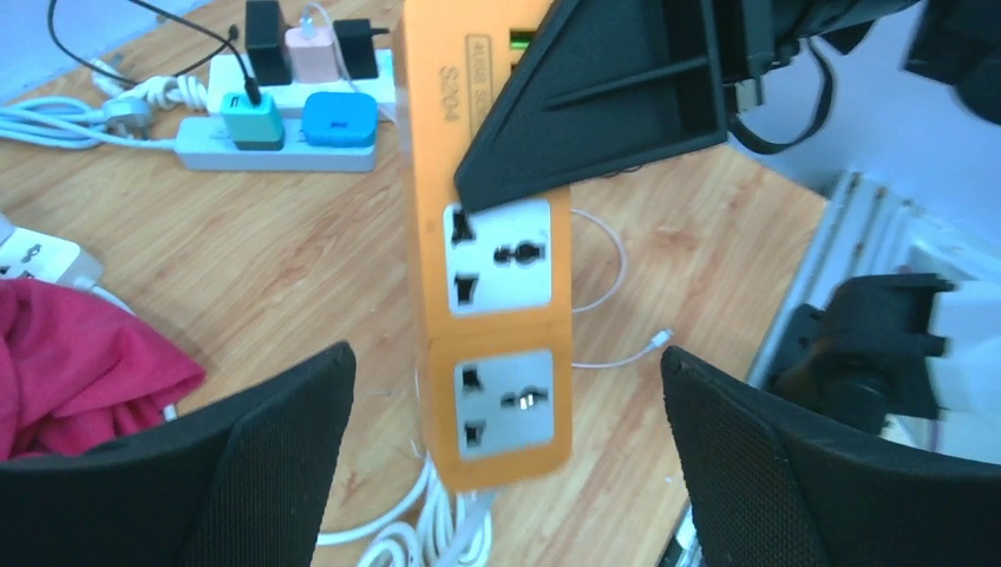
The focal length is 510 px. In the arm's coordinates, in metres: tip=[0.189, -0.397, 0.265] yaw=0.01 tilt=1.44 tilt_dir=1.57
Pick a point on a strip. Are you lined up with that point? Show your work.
Strip: at (496, 272)
Spot straight below the gripper: (500, 382)
Gap right in the image ≈ -0.004 m
Gap up in the image ≈ 0.027 m
Image right, in the arm's axes = (cos(yaw), sin(yaw)) = (cos(0.01), sin(0.01)) = (1.000, 0.010)
Image up, in the arm's axes = (-sin(yaw), cos(yaw)) = (-0.010, 1.000)
Move = gap right × image right + gap up × image up = -0.004 × (1.000, 0.010) + 0.027 × (-0.010, 1.000) = (-0.004, 0.027) m
Target = tip + move = (0.189, -0.397) + (-0.004, 0.027) = (0.185, -0.370) m
Length of the move = √((-0.004)² + 0.027²) = 0.027 m
Lined up (within 0.02 m)? 0.027 ≥ 0.02, so no
